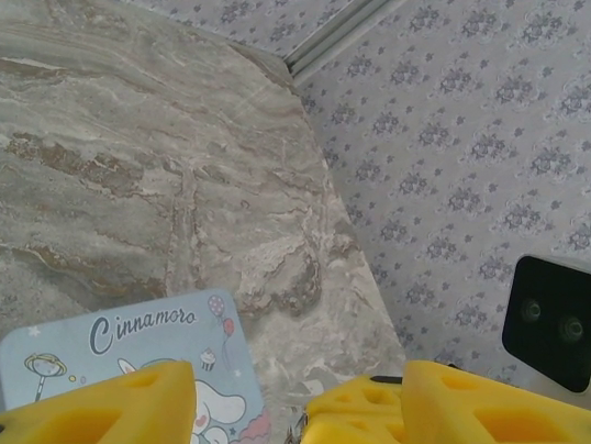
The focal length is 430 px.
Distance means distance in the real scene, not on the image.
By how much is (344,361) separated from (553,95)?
0.463 m

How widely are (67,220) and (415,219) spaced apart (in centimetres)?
53.9

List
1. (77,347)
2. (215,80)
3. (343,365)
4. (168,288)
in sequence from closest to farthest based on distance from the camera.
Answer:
(77,347) < (168,288) < (343,365) < (215,80)

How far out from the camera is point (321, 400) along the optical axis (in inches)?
5.32

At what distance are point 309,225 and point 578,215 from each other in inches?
14.55

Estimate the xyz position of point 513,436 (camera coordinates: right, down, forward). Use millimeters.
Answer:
(37, 36, 72)

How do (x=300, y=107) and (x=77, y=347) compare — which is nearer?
(x=77, y=347)

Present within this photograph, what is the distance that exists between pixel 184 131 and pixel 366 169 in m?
0.371

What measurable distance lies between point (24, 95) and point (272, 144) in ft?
1.096

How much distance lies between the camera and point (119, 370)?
27.0cm

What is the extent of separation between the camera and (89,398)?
0.072 meters

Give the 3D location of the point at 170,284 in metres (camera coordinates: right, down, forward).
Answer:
(-0.120, 0.060, 0.414)

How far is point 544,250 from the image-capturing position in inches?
24.23

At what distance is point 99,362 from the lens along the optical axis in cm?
26.4

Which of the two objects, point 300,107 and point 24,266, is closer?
point 24,266

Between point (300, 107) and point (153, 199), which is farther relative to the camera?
point (300, 107)

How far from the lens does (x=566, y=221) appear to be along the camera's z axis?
59.7 centimetres

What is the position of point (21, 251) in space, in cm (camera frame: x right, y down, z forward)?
(-21.0, 2.2, 32.6)

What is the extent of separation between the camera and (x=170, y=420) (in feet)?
0.255

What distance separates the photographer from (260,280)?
507mm

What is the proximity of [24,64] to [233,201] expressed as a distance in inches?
9.88

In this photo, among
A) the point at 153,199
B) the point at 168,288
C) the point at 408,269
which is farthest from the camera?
the point at 408,269

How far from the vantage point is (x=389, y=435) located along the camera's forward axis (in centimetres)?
12.3
